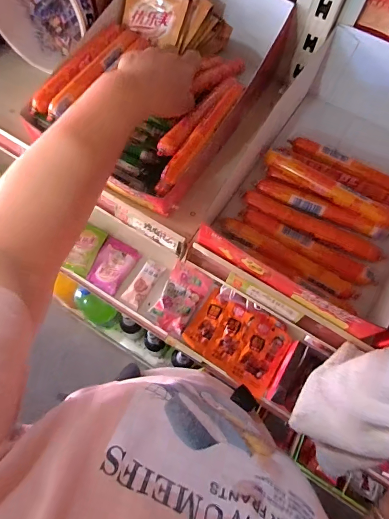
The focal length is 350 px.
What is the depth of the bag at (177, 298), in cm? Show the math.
Edge pixels: (198, 269), (160, 327)
True size ≈ 15.2 cm
Size in pixels = √((198 − 160)² + (327 − 269)²) = 69 px
Depth = focal length × true size ÷ size in pixels = 350 × 15.2 ÷ 69 = 77.1 cm
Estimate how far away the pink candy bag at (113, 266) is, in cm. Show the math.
Edge pixels: (126, 244), (97, 287)
True size ≈ 11.9 cm
Size in pixels = √((126 − 97)² + (287 − 244)²) = 52 px
Depth = focal length × true size ÷ size in pixels = 350 × 11.9 ÷ 52 = 80.1 cm
